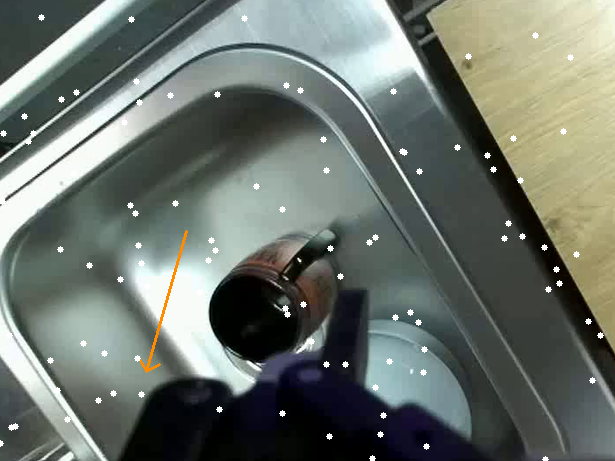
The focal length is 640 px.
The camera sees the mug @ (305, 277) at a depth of 57.7 cm.
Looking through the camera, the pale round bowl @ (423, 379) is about 63.4 cm away.
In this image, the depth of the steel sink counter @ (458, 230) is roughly 44.4 cm.
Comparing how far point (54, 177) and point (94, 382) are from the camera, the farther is point (94, 382).
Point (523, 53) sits 39.8 cm from the camera.
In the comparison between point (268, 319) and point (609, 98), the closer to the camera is point (609, 98).
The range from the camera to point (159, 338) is 71.7 cm.
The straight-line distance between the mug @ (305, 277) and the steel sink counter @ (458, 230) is 17.5 cm.
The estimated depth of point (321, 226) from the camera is 63.0 cm.
